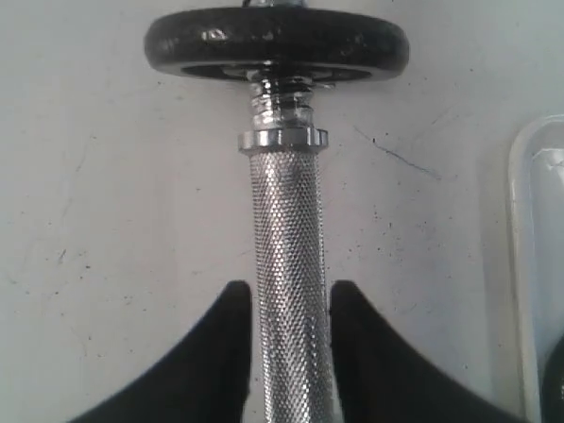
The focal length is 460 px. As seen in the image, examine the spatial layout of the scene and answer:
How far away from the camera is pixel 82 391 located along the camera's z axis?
19.7 cm

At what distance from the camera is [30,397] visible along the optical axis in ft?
0.628

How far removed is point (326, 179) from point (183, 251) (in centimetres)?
7.7

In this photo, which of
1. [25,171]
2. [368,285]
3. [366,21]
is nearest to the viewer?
[366,21]

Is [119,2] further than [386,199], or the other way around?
[386,199]

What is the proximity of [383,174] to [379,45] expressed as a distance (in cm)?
10.9

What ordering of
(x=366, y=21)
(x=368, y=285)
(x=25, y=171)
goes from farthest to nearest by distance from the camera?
(x=368, y=285) → (x=25, y=171) → (x=366, y=21)

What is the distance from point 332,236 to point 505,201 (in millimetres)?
100

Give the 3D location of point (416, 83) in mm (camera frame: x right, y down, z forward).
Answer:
(72, -69, 246)

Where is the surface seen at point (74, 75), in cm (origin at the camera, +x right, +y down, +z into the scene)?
(-8.9, -5.9, 19.9)

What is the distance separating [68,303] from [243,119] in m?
0.110

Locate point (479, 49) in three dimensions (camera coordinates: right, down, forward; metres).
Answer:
(0.111, -0.091, 0.259)

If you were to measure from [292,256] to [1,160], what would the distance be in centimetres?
12.6

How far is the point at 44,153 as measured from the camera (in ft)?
0.639

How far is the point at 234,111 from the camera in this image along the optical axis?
220 millimetres

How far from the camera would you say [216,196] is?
0.216m

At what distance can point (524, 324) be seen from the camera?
0.248 metres

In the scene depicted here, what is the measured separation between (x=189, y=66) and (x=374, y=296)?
14.0cm

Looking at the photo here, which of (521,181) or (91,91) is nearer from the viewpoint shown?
(91,91)

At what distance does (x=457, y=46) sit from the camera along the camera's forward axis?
25.6 cm

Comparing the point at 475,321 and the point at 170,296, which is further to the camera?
the point at 475,321

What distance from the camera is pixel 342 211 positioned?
231mm

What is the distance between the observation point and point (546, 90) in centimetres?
26.8
